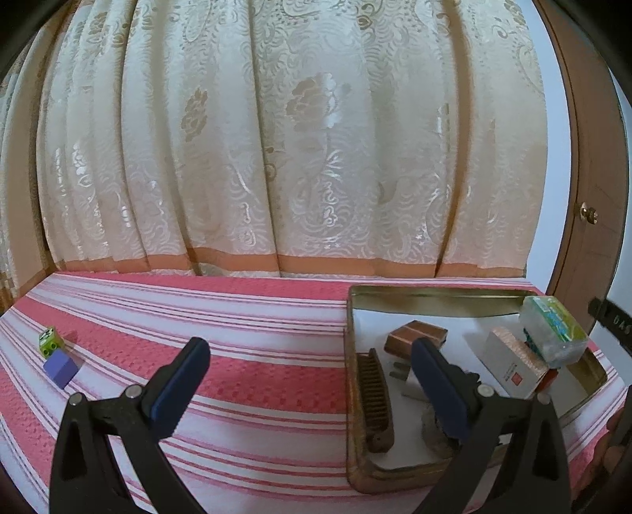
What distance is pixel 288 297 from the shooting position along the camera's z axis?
0.331 m

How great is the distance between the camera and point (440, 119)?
25.8 centimetres

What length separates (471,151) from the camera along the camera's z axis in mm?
265

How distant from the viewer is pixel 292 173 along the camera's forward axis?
32.2 centimetres

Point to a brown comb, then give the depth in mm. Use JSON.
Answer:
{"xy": [373, 390], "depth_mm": 166}

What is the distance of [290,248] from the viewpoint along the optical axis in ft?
1.232

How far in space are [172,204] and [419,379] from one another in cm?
39.5

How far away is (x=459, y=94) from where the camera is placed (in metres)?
0.242

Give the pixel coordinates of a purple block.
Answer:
[61, 369]

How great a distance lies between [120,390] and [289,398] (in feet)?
0.559

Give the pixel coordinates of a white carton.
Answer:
[514, 366]

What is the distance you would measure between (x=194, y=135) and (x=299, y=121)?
0.532ft

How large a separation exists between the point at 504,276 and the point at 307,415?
18.96 inches

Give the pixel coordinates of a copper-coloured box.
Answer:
(415, 336)

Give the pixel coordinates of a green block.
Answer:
(48, 339)

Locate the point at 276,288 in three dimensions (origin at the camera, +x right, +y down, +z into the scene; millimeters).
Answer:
(-49, 25, 355)

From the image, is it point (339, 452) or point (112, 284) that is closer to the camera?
point (339, 452)

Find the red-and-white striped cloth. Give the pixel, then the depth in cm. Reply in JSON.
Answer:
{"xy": [253, 356], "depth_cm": 22.9}

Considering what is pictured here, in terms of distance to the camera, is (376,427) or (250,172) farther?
(250,172)

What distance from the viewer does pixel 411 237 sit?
360mm

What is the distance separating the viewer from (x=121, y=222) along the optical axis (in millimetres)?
331

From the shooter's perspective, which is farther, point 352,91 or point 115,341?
point 352,91

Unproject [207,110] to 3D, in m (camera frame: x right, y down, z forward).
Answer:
(-0.143, -0.225, 0.262)
